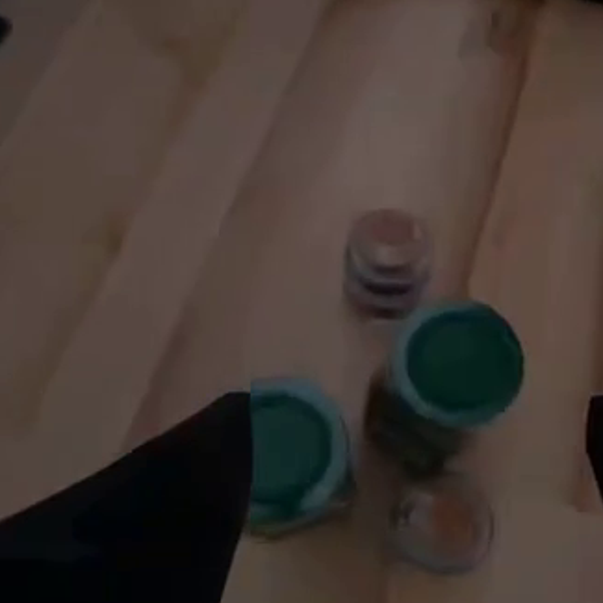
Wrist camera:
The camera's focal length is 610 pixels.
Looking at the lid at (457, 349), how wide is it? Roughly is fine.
Probably around 4 cm.
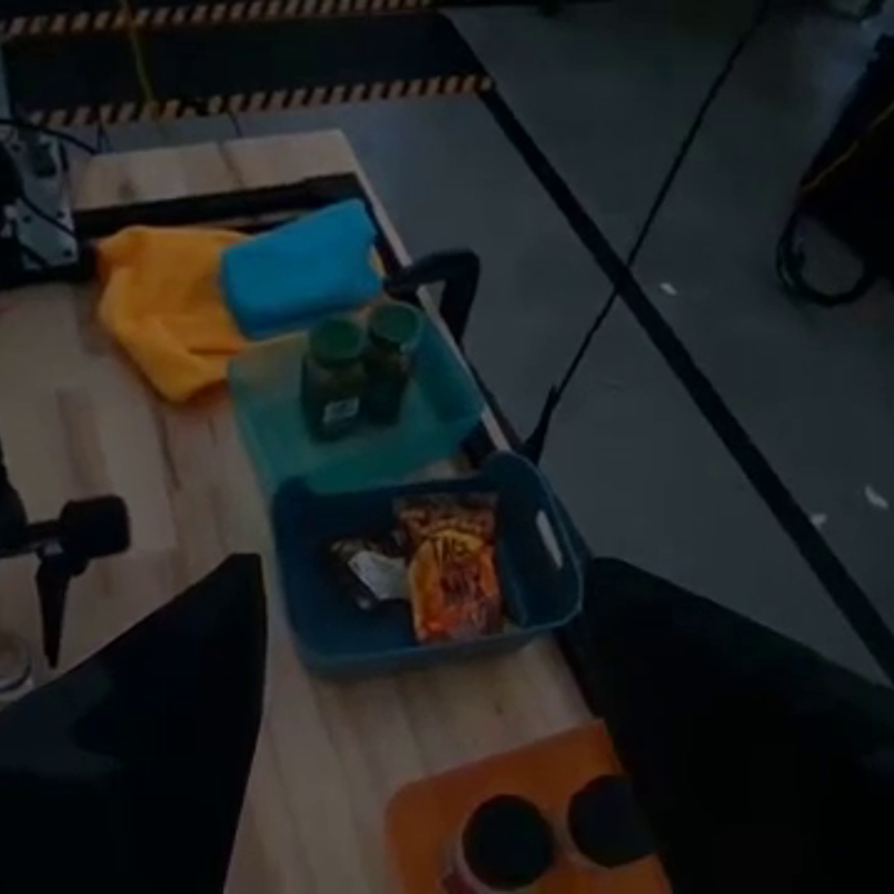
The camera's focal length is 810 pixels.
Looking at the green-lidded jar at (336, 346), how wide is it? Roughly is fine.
Probably around 5 cm.
